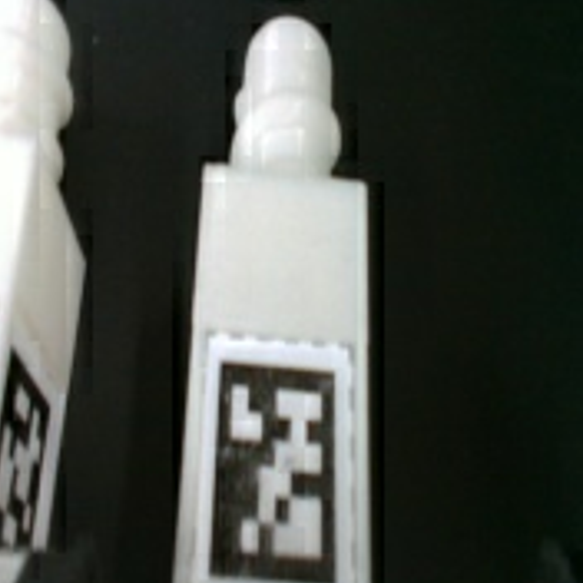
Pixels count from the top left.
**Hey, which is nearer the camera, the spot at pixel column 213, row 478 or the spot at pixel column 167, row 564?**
the spot at pixel column 213, row 478

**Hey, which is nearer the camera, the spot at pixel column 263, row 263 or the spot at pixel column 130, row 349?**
the spot at pixel column 263, row 263

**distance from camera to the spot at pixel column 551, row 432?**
approx. 12 centimeters

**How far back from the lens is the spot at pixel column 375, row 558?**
approx. 11 centimeters

